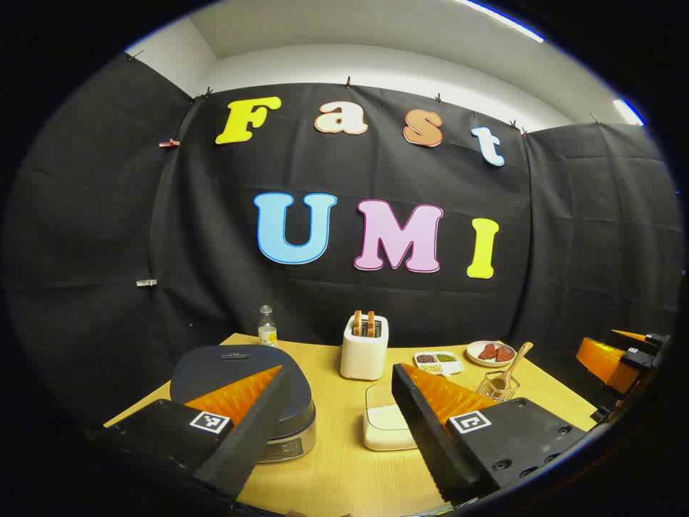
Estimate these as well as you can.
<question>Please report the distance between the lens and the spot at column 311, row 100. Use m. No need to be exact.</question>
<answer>The spot at column 311, row 100 sits about 0.85 meters away.</answer>
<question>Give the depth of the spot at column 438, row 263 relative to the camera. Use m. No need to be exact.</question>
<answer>About 0.89 meters.</answer>
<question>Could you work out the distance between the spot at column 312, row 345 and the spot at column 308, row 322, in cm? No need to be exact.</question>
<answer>Around 11 centimeters, point to point.</answer>
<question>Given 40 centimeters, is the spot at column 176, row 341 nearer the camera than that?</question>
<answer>No.</answer>
